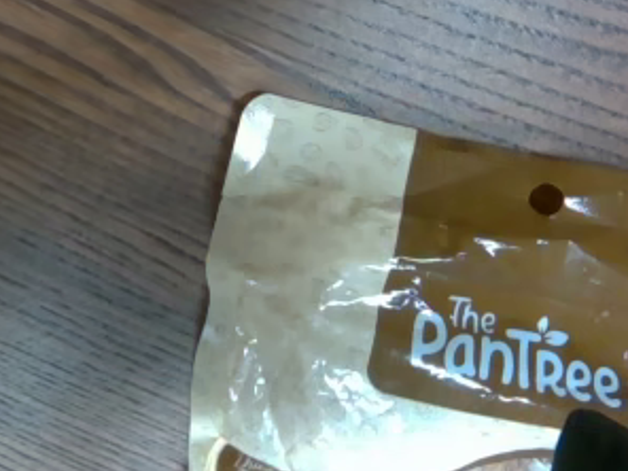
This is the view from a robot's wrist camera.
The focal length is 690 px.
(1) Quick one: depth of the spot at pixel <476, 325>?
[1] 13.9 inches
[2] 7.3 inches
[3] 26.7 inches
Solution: 2
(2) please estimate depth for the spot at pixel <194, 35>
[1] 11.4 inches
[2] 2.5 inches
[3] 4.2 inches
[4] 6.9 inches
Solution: 4
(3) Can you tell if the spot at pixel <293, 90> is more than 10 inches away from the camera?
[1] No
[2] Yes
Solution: 1
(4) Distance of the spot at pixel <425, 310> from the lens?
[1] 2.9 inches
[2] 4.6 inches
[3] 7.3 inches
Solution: 3
